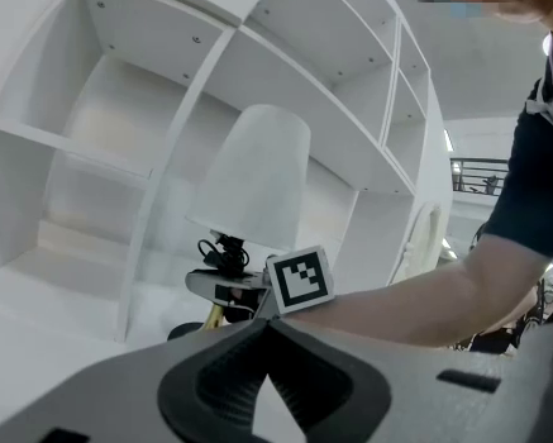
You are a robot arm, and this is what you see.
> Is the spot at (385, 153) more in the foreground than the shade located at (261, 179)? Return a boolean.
false
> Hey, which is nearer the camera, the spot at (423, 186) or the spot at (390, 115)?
the spot at (390, 115)
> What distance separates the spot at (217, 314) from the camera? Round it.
around 26 cm
